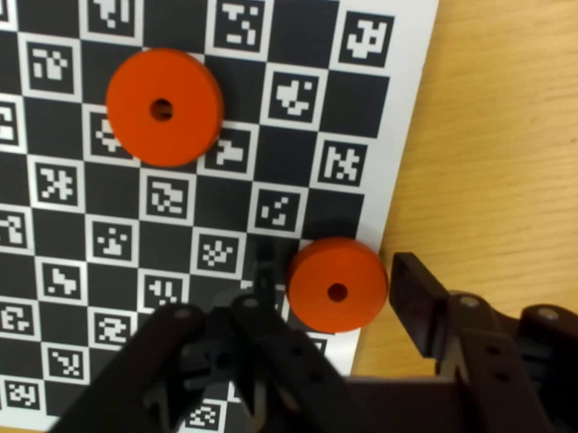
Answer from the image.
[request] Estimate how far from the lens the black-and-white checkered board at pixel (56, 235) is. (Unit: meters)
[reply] approximately 0.160m
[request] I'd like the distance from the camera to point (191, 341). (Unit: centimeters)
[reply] approximately 10.6cm
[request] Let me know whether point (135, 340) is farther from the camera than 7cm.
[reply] yes
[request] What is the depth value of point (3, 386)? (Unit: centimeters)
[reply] approximately 18.4cm
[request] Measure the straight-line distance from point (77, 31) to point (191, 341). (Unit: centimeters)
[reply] approximately 10.4cm
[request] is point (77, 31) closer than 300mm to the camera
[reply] yes
